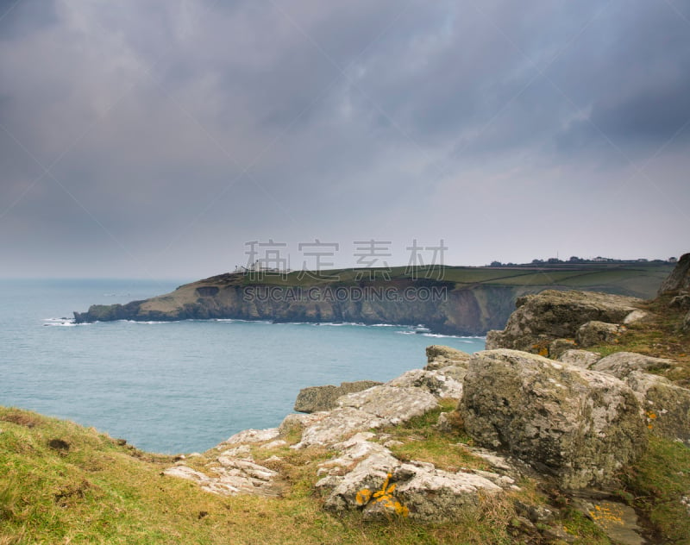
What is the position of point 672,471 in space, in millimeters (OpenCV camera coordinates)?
(8145, 4947, 8086)

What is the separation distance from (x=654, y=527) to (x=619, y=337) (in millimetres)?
13855

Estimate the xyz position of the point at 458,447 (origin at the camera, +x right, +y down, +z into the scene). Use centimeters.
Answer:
(340, 524, 974)

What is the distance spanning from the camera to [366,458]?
9.24 m

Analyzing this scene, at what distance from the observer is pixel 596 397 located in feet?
29.4

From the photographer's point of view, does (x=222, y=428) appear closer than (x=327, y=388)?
No

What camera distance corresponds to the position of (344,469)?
8.91 m

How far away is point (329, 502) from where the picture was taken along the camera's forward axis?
7516mm

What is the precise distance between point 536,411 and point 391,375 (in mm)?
74036

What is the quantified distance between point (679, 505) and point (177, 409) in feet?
213

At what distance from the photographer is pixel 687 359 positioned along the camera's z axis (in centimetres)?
1370

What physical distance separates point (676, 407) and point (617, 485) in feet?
13.3

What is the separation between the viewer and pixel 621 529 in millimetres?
6598

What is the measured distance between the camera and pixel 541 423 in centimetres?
868

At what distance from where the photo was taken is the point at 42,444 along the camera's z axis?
8.80 m

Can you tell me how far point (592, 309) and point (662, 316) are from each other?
3.33m

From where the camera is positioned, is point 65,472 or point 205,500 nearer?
point 65,472

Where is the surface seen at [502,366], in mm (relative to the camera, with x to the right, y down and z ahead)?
(4814, 2862, 9938)

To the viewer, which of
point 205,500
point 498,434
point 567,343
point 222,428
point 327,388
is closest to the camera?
point 205,500

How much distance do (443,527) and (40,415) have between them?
1389 cm

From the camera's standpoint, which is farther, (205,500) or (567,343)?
(567,343)

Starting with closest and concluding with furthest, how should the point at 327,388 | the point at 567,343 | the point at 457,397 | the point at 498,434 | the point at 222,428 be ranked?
the point at 498,434
the point at 457,397
the point at 567,343
the point at 327,388
the point at 222,428

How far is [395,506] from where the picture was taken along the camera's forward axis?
22.7 ft
